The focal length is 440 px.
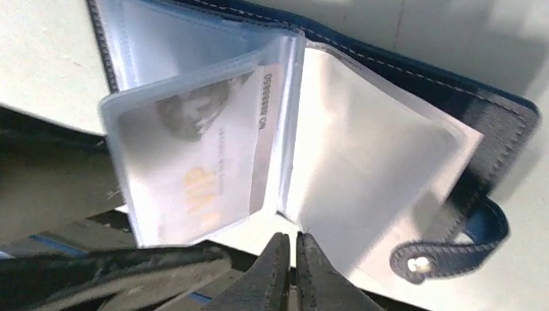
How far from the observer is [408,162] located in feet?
0.478

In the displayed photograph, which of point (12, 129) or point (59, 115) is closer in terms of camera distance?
point (12, 129)

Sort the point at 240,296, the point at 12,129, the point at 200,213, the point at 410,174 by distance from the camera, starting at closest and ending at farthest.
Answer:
the point at 240,296
the point at 12,129
the point at 410,174
the point at 200,213

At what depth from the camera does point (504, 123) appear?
5.25 inches

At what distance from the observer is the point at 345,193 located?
0.559ft

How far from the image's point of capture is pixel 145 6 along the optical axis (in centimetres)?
15.4

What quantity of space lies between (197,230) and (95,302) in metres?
0.066

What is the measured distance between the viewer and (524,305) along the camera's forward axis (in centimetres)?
19.3

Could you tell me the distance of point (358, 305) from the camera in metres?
0.082

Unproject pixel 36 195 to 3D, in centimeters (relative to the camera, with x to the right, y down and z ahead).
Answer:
(-7.2, 1.2, 13.4)

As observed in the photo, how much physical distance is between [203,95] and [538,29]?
0.307 feet

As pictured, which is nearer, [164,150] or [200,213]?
[164,150]

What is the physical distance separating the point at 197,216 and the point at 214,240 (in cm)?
9.5

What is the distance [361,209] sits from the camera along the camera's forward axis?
167 millimetres

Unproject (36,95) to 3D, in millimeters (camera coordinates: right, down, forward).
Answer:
(-121, -30, 229)

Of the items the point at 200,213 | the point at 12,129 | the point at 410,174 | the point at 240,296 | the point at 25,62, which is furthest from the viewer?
the point at 25,62

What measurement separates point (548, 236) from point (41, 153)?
0.176m

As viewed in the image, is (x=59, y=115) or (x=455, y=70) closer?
(x=455, y=70)

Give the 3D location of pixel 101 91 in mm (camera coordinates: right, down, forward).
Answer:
(-79, -29, 206)

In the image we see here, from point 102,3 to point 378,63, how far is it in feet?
0.338

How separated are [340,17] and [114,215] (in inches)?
8.38

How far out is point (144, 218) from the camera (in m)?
0.154

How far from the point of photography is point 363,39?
13.8 centimetres
